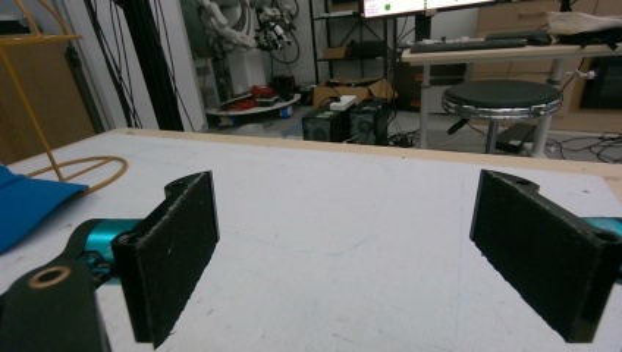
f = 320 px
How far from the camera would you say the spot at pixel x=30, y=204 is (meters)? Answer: About 0.33 m
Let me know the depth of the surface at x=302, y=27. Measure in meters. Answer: About 3.29 m
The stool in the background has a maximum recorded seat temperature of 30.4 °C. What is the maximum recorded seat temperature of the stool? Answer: The maximum recorded seat temperature of the stool is 30.4 °C.
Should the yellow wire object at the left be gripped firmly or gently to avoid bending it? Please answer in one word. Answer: Gently
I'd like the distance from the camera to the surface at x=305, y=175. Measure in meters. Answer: About 0.38 m
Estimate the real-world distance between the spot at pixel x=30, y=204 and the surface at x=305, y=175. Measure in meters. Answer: About 0.29 m
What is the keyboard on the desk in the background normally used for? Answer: It is normally used for typing text and commands into a computer.
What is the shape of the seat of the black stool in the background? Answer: Round and flat
